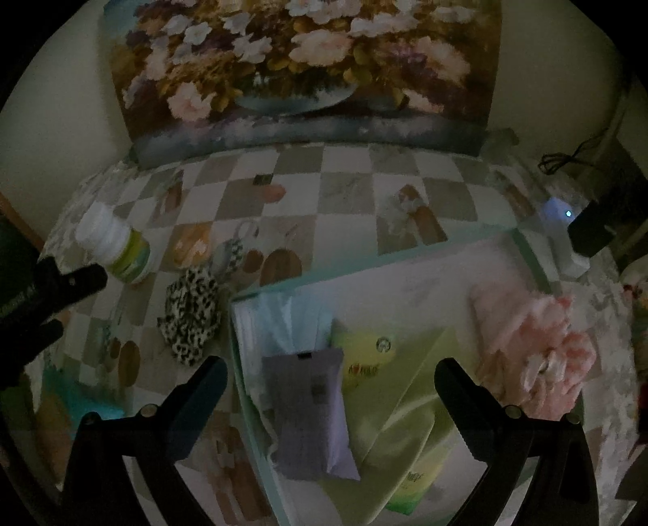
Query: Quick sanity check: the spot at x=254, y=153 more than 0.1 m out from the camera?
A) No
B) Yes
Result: B) Yes
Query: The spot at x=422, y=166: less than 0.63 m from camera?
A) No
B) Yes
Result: B) Yes
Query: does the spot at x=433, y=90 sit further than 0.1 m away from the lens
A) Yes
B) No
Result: A) Yes
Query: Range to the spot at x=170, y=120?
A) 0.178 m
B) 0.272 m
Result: B) 0.272 m
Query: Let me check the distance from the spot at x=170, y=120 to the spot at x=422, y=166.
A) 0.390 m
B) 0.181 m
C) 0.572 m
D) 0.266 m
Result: A) 0.390 m
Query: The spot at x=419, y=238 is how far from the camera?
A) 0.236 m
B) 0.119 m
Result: A) 0.236 m
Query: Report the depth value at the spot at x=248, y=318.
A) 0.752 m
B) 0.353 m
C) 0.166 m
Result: C) 0.166 m
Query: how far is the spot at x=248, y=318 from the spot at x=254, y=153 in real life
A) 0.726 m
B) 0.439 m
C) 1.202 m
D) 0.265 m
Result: D) 0.265 m
